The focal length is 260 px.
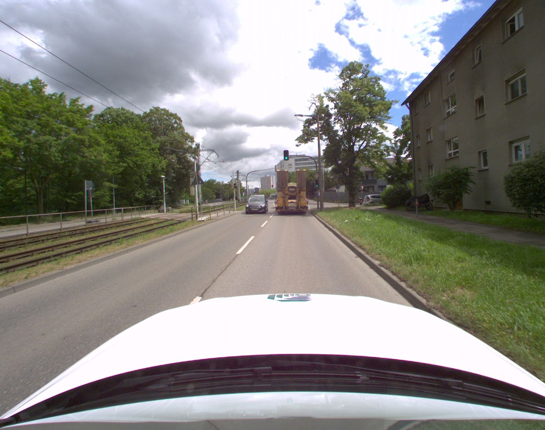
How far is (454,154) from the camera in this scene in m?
16.2

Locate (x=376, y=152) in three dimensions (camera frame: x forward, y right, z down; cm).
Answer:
(2501, 1023, -604)

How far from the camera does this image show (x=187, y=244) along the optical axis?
884 cm

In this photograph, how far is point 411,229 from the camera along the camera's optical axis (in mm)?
8168

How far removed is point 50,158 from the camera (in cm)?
2136

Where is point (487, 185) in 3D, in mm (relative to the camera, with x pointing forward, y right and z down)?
(12970, 11052, -1500)

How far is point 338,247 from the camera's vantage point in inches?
307

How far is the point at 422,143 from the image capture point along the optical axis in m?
20.5

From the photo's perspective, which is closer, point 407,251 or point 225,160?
point 407,251

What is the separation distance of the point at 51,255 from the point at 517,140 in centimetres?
1771

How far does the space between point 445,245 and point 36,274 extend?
860 centimetres

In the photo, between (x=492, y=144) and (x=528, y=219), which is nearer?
(x=528, y=219)

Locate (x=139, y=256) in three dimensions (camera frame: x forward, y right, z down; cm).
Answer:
(729, -349, 106)

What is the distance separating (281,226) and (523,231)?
898 centimetres

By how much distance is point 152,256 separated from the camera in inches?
284

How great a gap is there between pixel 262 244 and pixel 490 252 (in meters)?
5.71

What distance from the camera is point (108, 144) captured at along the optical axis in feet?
100

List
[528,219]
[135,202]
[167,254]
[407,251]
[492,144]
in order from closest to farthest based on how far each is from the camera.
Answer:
1. [407,251]
2. [167,254]
3. [528,219]
4. [492,144]
5. [135,202]

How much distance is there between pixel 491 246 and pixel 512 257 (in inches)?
30.7

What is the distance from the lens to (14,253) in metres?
9.28

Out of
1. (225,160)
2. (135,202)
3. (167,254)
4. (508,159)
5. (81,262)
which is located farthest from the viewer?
(135,202)

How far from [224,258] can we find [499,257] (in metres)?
5.69
